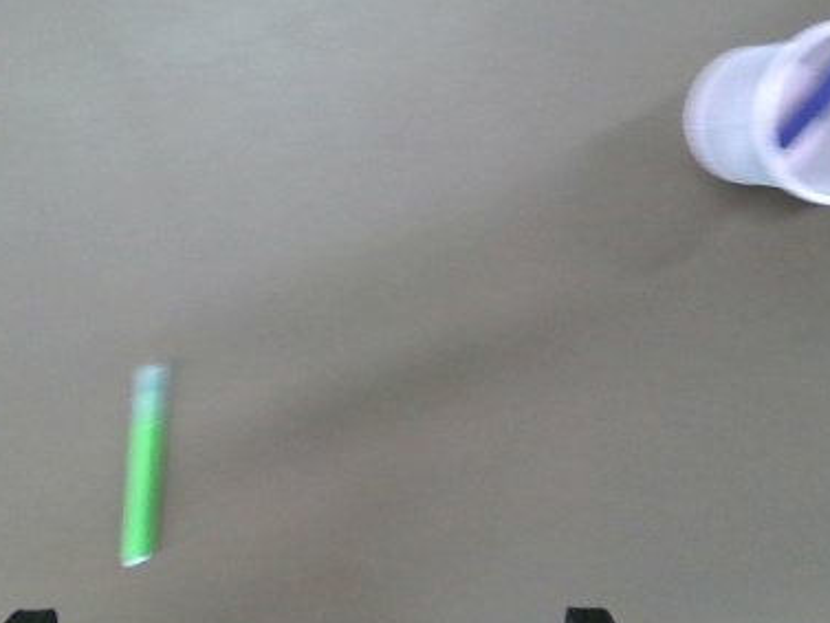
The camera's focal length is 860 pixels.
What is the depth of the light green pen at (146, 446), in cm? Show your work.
Actual size: about 13.4 cm
Edges: (139, 565), (152, 363)
Apparent size = sqrt((152 - 139)^2 + (565 - 363)^2) = 202 px
Depth = focal length * actual size / apparent size = 860 * 13.4 / 202 = 57.0 cm
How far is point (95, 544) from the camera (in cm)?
55.3
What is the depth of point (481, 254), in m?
0.524
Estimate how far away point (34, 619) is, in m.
0.144
